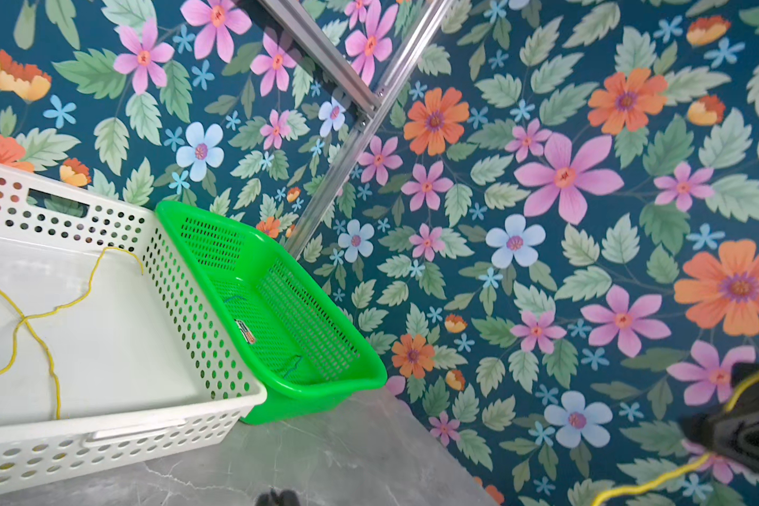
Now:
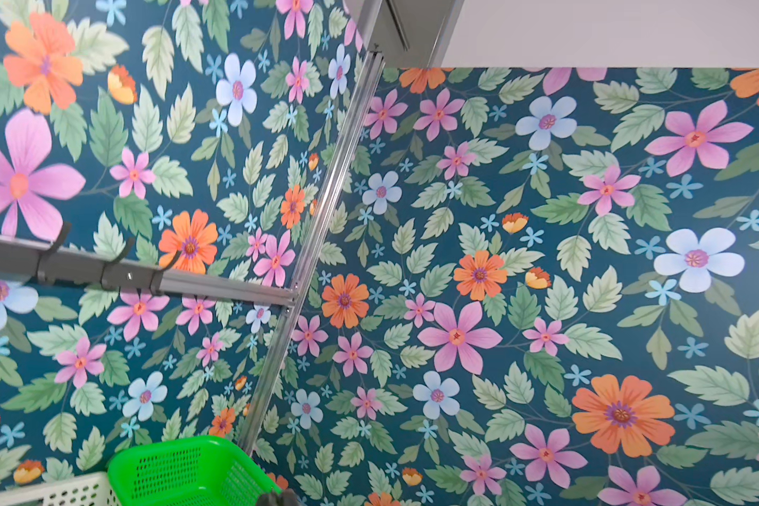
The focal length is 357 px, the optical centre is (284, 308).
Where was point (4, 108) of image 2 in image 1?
out of view
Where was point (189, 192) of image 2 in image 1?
out of view
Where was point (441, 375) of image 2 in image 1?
[528, 221]
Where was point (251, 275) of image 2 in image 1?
[342, 48]
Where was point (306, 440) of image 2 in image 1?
[347, 273]
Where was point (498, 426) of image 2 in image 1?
[576, 284]
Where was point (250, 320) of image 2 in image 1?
[322, 115]
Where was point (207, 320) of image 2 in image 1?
[282, 85]
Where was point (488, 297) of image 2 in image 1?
[625, 130]
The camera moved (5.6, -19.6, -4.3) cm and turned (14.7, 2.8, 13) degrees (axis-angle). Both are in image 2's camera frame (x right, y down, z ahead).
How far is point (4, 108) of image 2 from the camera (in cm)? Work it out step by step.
Match in image 1: out of view, so can't triangulate
Depth ≈ 34.9 cm
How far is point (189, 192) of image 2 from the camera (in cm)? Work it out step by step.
Match in image 1: out of view, so can't triangulate
Depth ≈ 55.1 cm
